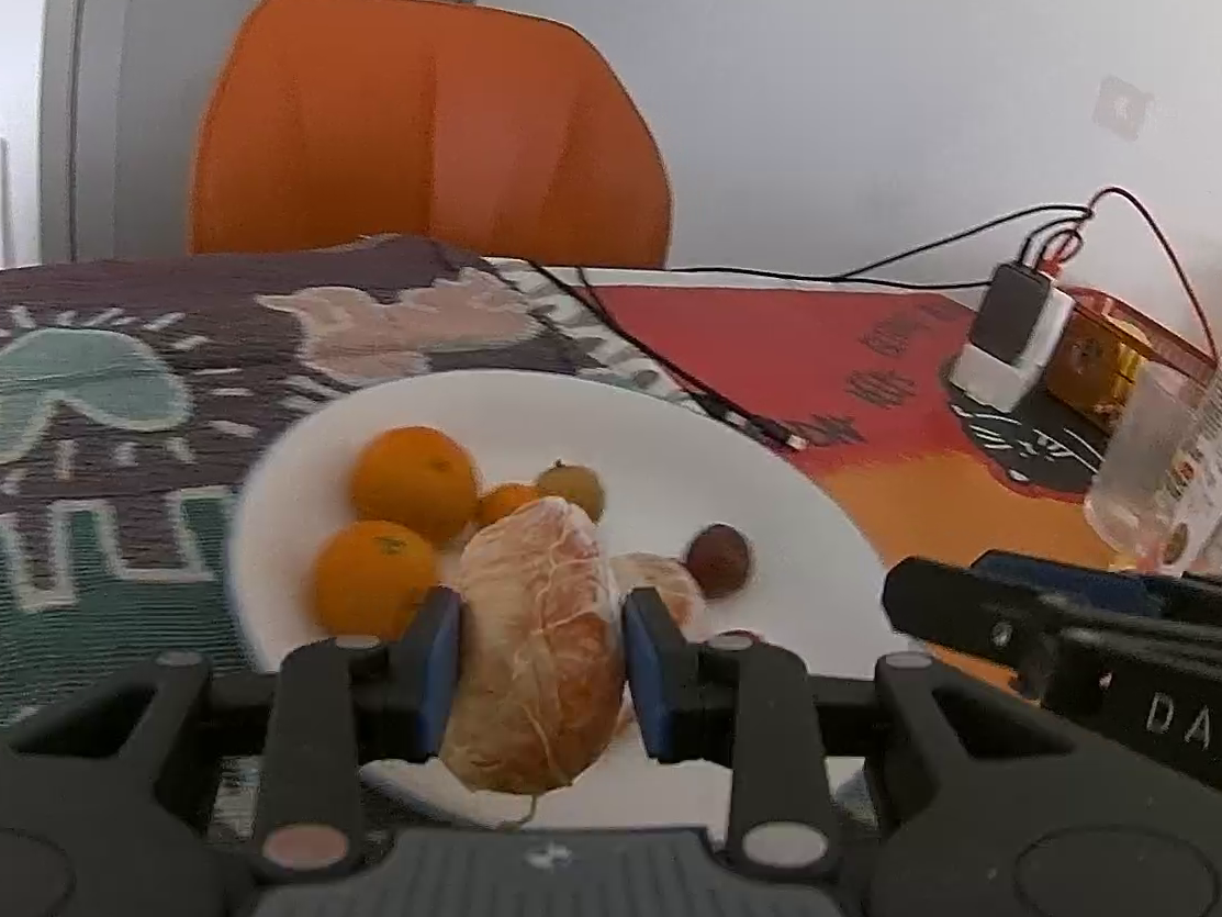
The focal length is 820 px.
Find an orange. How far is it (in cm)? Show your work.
Location: (377, 573)
Edge pixels: (313, 573), (433, 584)
Span in the image = √((433 - 313)² + (584 - 573)²) = 121 px
Actual span ≈ 3.4 cm
Depth = focal length × actual span / span in the image = 820 × 3.4 / 121 = 23.0 cm
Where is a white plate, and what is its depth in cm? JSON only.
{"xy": [675, 469], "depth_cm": 31.3}
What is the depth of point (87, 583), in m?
0.225
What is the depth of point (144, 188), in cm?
146.8
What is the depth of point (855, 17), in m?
0.849
